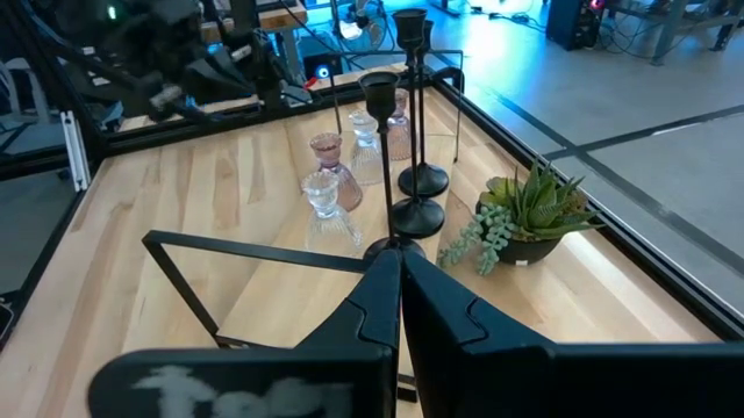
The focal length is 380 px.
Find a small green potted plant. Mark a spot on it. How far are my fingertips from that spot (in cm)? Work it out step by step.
Where the fingertips would meet: pixel (406, 274), depth ≈ 10.9 cm
Small green potted plant: pixel (530, 213), depth ≈ 39.1 cm
Forward = object depth − fingertip depth = 39.1 − 10.9 = 28.2 cm
Right of the fingertips ≈ 15.7 cm
Down from the fingertips ≈ -1.5 cm
Total distance = √(forward² + right² + down²) = √(28.2² + 15.7² + (-1.5)²) = 32.3 cm
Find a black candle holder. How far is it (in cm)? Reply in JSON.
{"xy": [378, 83], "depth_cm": 35.8}
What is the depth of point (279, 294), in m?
0.398
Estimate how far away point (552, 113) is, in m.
2.422
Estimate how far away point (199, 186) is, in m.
0.653
